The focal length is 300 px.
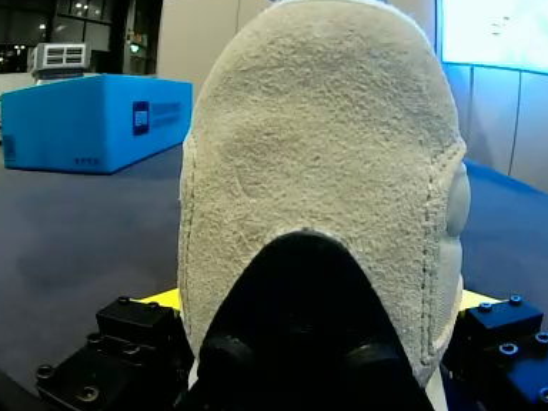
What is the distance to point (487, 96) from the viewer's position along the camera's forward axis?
1761mm

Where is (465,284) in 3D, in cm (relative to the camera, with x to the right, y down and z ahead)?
(11.5, 5.3, 15.5)

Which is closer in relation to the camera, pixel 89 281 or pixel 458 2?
pixel 89 281

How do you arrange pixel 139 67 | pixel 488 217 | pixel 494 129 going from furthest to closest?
1. pixel 139 67
2. pixel 494 129
3. pixel 488 217

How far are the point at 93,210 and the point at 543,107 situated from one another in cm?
278.8

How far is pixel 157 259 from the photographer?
0.193 m

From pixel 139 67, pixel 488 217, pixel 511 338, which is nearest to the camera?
pixel 511 338

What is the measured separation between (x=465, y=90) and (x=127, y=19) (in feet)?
19.784

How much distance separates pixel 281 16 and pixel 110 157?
1.345ft

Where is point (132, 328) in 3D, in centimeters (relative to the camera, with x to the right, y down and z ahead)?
(-3.8, 3.3, 6.9)

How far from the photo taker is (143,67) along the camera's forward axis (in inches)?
209.51

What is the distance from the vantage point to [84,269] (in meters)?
0.172

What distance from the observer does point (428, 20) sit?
159.6 centimetres

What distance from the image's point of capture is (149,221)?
0.821ft

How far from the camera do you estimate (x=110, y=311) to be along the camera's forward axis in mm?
73

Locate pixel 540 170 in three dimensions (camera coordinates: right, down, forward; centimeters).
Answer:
(221.6, -22.9, 179.7)

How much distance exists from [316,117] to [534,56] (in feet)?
6.600

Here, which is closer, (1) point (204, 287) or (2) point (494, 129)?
(1) point (204, 287)

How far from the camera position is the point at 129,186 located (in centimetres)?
34.7

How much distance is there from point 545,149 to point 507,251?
2600 mm

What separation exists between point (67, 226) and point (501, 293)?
1.099 ft

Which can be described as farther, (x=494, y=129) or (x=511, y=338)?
(x=494, y=129)

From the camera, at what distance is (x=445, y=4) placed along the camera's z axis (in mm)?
1400
